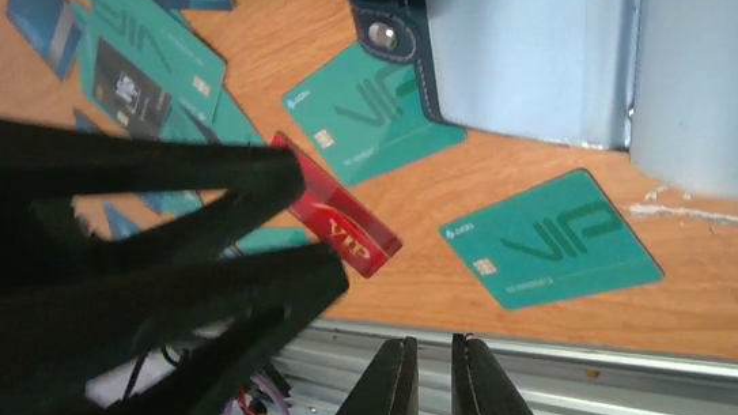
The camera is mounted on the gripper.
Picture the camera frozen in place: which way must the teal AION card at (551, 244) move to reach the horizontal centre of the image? left
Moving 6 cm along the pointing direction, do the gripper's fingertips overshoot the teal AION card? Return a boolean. false
